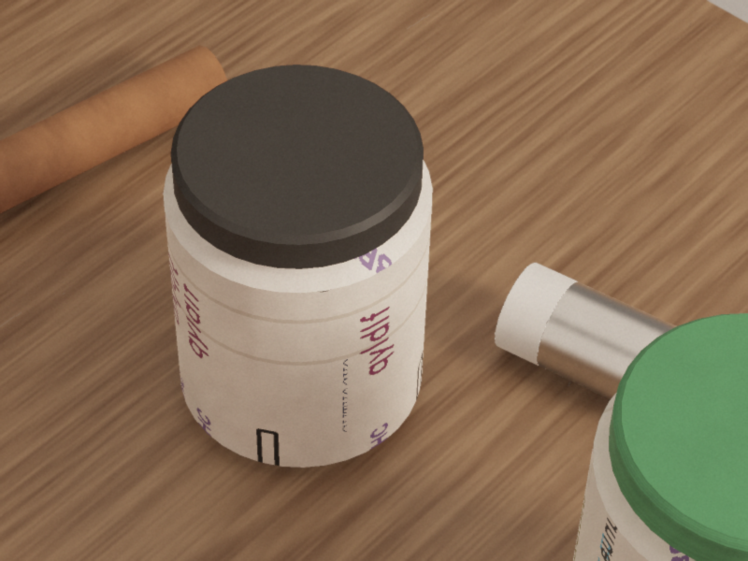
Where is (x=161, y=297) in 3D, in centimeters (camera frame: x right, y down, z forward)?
(-7.8, 0.6, 71.0)

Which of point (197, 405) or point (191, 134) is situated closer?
point (191, 134)

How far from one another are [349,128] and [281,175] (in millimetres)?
29

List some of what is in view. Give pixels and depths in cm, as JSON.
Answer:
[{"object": "battery", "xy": [574, 329], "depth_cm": 66.4}]

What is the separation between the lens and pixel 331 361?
24.10 inches

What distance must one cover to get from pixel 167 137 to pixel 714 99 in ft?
0.730

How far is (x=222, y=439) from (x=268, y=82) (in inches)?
4.95

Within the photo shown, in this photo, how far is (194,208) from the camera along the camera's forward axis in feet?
1.911

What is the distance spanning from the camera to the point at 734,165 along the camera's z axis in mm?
760

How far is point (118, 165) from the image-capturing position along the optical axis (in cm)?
75.4

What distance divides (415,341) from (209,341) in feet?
0.232

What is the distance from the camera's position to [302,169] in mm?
591

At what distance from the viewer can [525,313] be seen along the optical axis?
2.200 feet

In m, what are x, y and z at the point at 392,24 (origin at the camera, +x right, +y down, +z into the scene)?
(0.008, -0.108, 0.811)

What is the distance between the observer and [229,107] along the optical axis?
608 mm

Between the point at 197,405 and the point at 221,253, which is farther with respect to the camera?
the point at 197,405

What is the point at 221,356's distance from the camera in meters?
0.620

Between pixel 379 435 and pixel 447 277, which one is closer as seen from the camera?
pixel 379 435
